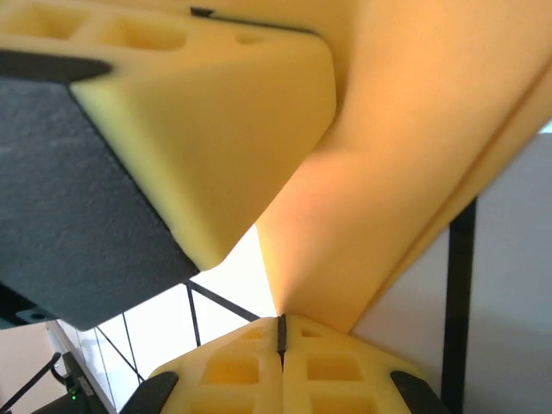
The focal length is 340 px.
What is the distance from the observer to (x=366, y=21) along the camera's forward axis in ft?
0.181

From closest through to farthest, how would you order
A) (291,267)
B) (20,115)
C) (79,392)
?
(20,115) → (291,267) → (79,392)

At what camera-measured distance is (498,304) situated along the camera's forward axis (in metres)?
0.055

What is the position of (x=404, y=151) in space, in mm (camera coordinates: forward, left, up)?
(58, -22, 10)

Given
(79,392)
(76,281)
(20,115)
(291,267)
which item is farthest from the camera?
(79,392)

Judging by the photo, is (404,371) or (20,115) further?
(404,371)

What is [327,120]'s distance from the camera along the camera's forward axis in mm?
63

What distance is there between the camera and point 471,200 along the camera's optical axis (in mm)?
53

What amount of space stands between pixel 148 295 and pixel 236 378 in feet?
0.092

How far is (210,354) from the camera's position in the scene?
7.0 centimetres

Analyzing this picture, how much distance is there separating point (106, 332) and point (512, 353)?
293 mm

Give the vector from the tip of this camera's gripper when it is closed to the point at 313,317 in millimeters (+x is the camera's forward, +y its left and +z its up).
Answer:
(-6, -8, 7)

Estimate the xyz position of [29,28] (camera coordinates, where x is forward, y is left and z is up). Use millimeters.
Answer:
(44, 32, 24)

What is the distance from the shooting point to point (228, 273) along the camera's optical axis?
112 millimetres

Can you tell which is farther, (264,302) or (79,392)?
(79,392)

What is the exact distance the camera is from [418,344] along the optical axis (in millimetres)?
67

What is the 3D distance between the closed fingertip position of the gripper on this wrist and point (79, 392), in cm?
44.4

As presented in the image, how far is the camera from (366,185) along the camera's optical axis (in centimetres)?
6.6

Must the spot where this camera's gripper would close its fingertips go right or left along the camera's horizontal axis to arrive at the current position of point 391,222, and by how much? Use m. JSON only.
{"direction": "right", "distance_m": 0.020}

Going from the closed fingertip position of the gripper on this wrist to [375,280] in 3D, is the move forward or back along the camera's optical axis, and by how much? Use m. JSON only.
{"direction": "back", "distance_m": 0.023}

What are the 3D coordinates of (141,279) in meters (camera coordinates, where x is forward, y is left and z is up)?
(0.057, 0.022, -0.011)

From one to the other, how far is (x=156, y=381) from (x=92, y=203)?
3.6 cm

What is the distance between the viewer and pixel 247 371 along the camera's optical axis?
0.235 ft

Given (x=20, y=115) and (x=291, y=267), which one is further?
(x=291, y=267)

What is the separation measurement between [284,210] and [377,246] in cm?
2.6

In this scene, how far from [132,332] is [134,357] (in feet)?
0.088

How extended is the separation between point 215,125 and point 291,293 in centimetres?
5.9
